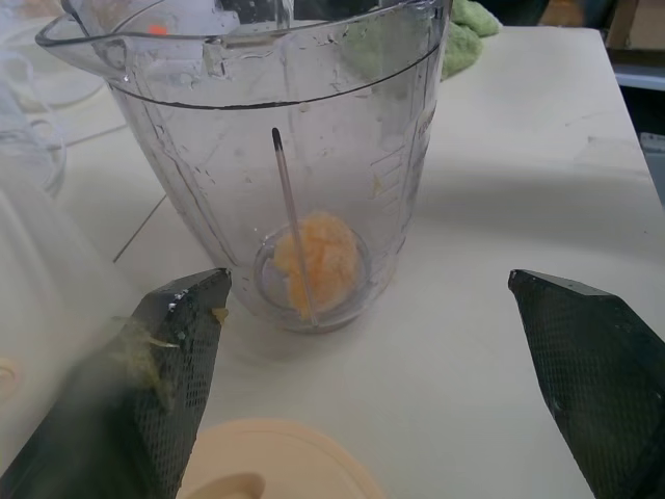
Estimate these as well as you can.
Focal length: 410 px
**Please report the distance between the lens and the spot at (191,77).
(A) 0.22 metres (B) 0.11 metres (C) 0.05 metres**
(B)

**Of the two, the spot at (50,159) and the spot at (265,86), which one is farther back?
(A) the spot at (50,159) (B) the spot at (265,86)**
(A)

**What is the distance between the camera and the spot at (26,338)?
(A) 0.16 metres (B) 0.11 metres**
(A)

